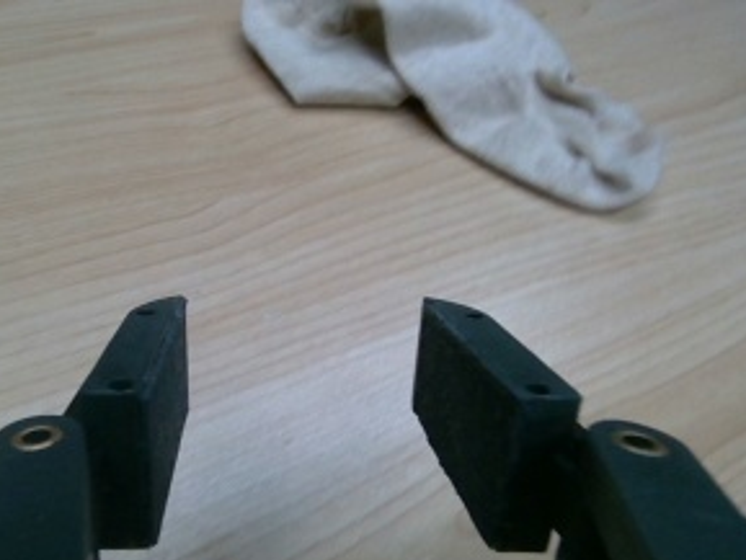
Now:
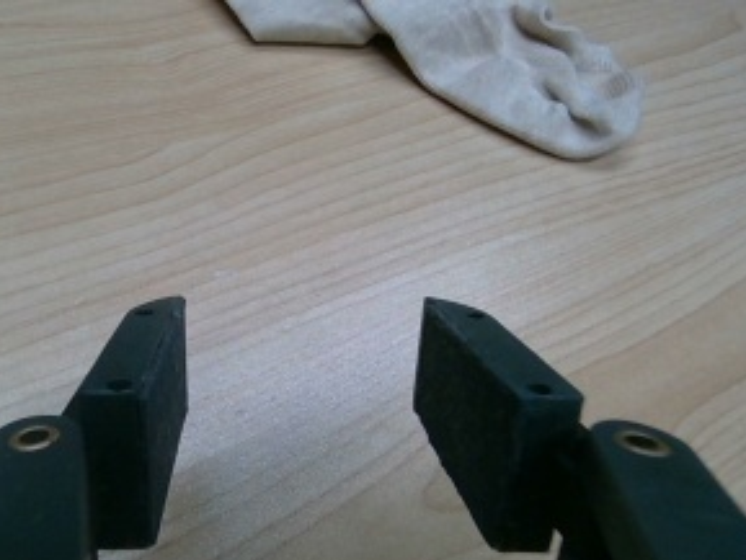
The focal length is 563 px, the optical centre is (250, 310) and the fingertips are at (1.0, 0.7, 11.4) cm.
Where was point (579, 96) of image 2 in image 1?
[601, 153]
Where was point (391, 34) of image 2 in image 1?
[422, 98]
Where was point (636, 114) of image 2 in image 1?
[657, 169]
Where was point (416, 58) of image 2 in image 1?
[447, 118]
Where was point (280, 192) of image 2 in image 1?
[323, 242]
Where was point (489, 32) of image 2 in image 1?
[514, 94]
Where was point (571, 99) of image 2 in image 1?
[594, 155]
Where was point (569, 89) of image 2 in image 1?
[591, 146]
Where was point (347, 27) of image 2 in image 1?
[382, 91]
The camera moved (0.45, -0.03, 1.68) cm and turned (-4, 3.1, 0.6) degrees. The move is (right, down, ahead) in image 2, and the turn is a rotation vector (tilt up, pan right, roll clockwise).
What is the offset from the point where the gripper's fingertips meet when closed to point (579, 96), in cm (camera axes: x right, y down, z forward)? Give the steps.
In image 1: (601, 153)
Lens distortion: small
Without the rotation = (601, 153) rotated by (4, -3.1, -0.6) degrees = (565, 112)
Parallax in y = 112 − 96 = 16 px
Pixels from centre = 112 − 310 = -198 px
Depth = (focal length × move down − pixels from centre × move ahead) ÷ parallax = (563 × (-0.03) − (-198) × 1.68) ÷ 16 = (-16.89 − (-332.64)) ÷ 16 = 315.75 ÷ 16 = 19.7 cm
Right of the camera = (x − centre x) × depth ÷ focal length = (579 − 250) × 19.7 ÷ 563 = 11.5 cm
Down from the camera = (y − centre y) × depth ÷ focal length = (96 − 310) × 19.7 ÷ 563 = -7.5 cm
From the fingertips = (right, down, depth) − fingertips = (11.5, -7.5, 19.7) − (1.0, 0.7, 11.4) = (10.5, -8.2, 8.3) cm
Would closing now pinch that exact spot? no
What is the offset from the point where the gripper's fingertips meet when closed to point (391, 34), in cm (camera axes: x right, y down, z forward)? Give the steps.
In image 1: (422, 98)
Lens distortion: small
Without the rotation = (422, 98) rotated by (4, -3.1, -0.6) degrees = (391, 54)
Parallax in y = 54 − 34 = 20 px
Pixels from centre = 54 − 310 = -256 px
Depth = (focal length × move down − pixels from centre × move ahead) ÷ parallax = (563 × (-0.03) − (-256) × 1.68) ÷ 20 = (-16.89 − (-430.08)) ÷ 20 = 413.19 ÷ 20 = 20.7 cm
Right of the camera = (x − centre x) × depth ÷ focal length = (391 − 250) × 20.7 ÷ 563 = 5.2 cm
Down from the camera = (y − centre y) × depth ÷ focal length = (34 − 310) × 20.7 ÷ 563 = -10.1 cm
From the fingertips = (right, down, depth) − fingertips = (5.2, -10.1, 20.7) − (1.0, 0.7, 11.4) = (4.2, -10.8, 9.3) cm
Would closing now pinch that exact spot? no
